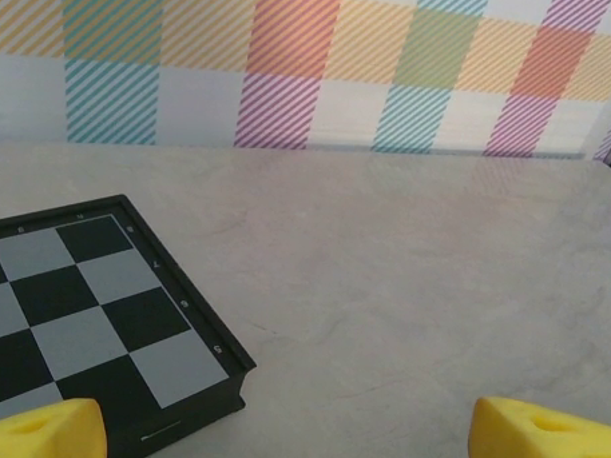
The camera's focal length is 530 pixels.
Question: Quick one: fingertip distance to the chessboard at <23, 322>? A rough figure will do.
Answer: 24 cm

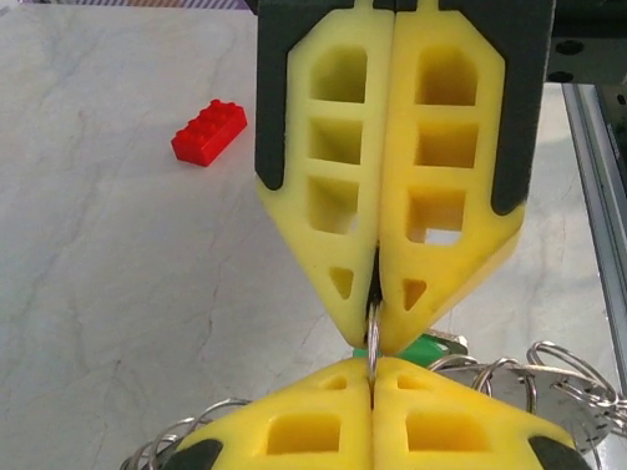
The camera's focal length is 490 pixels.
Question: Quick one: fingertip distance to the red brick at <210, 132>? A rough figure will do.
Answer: 35 cm

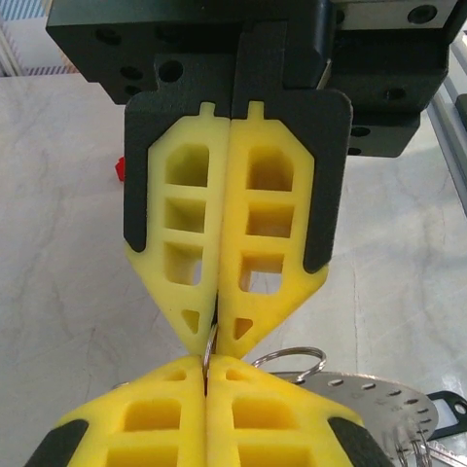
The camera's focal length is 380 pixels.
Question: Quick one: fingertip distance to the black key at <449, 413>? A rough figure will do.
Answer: 19 cm

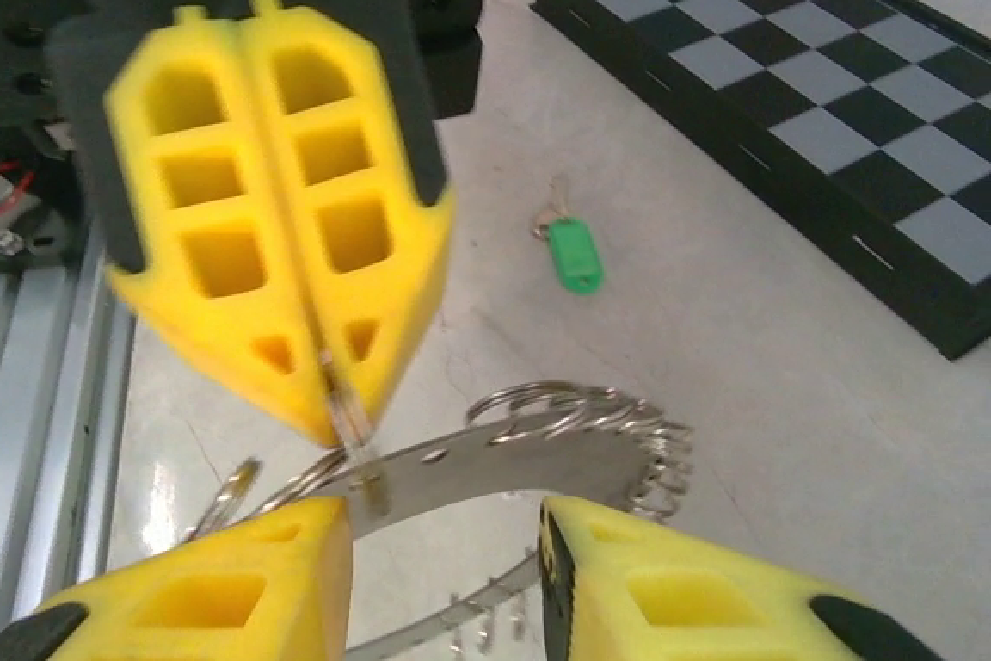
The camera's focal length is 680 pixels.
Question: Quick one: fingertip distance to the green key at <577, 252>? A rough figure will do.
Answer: 27 cm

